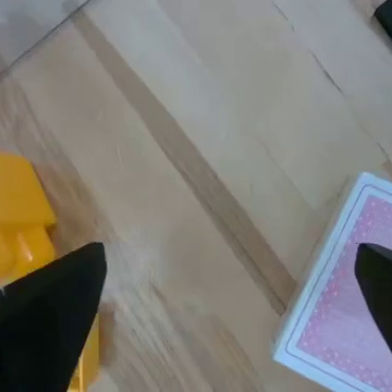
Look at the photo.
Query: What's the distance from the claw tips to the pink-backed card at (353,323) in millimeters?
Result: About 72 mm.
